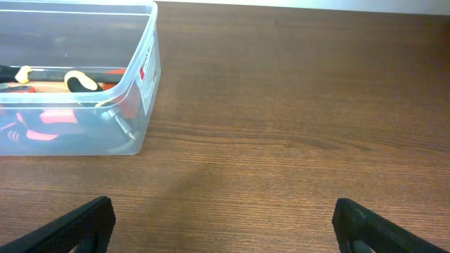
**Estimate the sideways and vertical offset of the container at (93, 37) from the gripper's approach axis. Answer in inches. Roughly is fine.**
To line the gripper up with the container at (93, 37) in its own frame, it should move 7 inches left and 2 inches up.

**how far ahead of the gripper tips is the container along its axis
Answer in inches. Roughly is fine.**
The forward offset of the container from the gripper's fingertips along the gripper's pointing direction is 10 inches.

